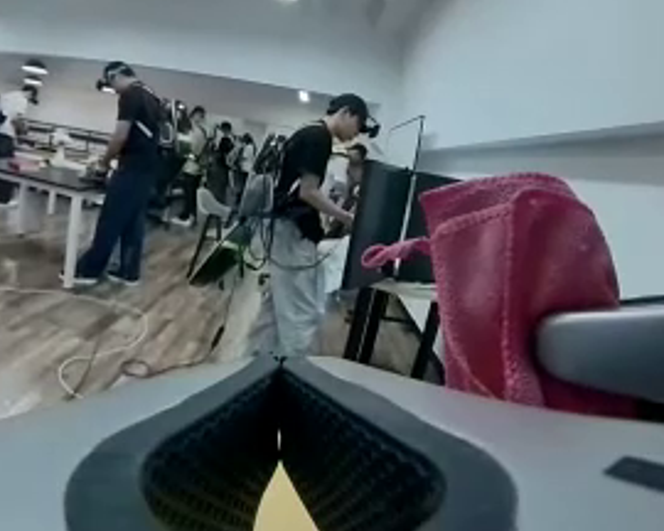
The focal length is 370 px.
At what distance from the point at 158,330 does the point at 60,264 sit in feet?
3.948

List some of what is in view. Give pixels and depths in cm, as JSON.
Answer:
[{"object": "cloth", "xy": [520, 283], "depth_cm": 15.3}]

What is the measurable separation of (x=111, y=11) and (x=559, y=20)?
16.801ft

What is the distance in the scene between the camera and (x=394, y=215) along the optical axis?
1476 millimetres

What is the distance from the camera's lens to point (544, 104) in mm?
1478

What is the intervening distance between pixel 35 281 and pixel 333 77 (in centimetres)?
380.8

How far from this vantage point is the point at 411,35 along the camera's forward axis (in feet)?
12.301

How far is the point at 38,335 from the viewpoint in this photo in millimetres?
1670

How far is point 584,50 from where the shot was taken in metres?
1.206

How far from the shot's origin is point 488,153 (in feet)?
7.036

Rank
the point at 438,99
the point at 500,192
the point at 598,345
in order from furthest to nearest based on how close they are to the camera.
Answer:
the point at 438,99 > the point at 500,192 > the point at 598,345

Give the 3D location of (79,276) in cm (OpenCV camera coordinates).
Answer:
(-179.4, 15.9, 235.2)

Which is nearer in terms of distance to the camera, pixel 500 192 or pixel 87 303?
pixel 500 192

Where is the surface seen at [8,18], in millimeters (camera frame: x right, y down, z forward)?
(-4728, -3392, 3361)

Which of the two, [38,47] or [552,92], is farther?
[38,47]

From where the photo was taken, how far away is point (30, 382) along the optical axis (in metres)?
1.365

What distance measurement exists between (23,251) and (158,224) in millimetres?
2035

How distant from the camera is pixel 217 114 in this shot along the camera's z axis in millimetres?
4442
